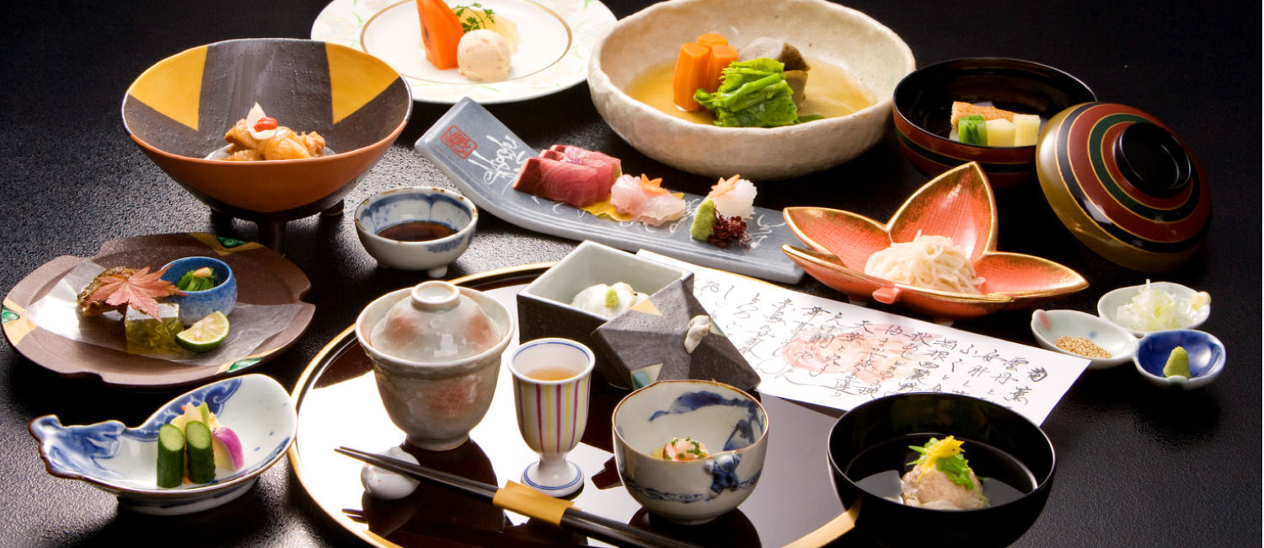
camera to the blue and white bowl at column 138, row 446 distance pls
I need it in centimeters.
Approximately 88.2 centimetres
Would you say the orange and black bowl at column 285, row 94 is wider than 10 centimetres?
Yes
How much does the round lacquer tray at column 506, row 459 measure along its longest side in centimeters?
Approximately 29.3 centimetres
